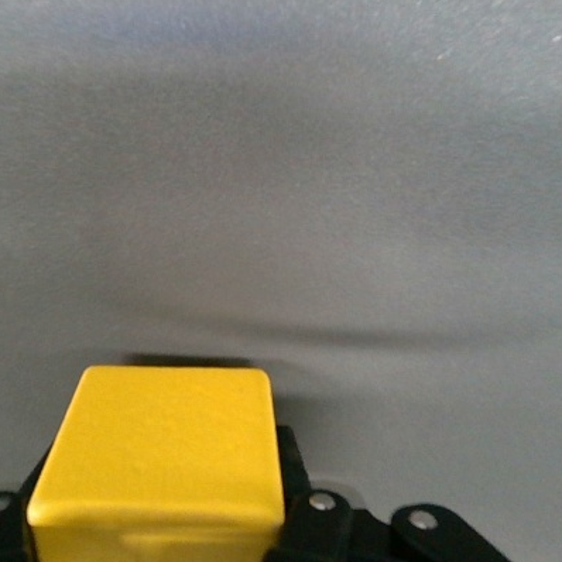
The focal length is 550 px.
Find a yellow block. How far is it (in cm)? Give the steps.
Location: (157, 507)
Endpoints: (37, 486), (280, 486)
Size in pixels = 280 − 37 = 243 px
True size ≈ 5.0 cm
Distance = focal length × true size / size in pixels = 550 × 5.0 / 243 = 11.3 cm
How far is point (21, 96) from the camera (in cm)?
13.3
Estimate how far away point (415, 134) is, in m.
0.130
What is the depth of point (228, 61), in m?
0.127
